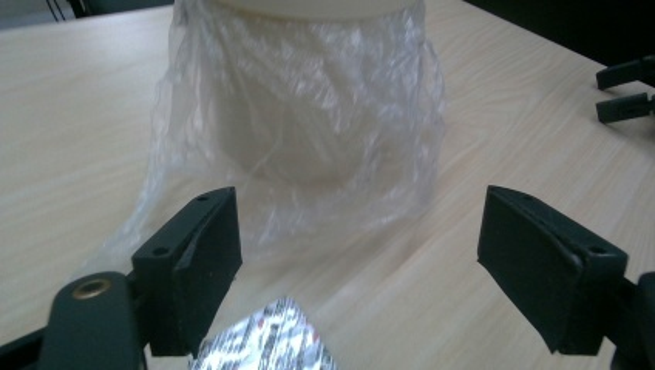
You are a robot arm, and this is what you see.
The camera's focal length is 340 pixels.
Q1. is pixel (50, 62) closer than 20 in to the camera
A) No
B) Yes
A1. B) Yes

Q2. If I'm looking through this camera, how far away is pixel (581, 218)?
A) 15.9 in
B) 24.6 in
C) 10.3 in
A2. C) 10.3 in

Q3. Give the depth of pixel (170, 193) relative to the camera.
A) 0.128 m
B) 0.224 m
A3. B) 0.224 m

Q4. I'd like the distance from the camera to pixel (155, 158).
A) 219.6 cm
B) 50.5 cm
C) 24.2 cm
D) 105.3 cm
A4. C) 24.2 cm

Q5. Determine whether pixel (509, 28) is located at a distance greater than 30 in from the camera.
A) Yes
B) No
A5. B) No

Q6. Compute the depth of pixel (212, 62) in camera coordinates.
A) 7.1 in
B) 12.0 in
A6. A) 7.1 in

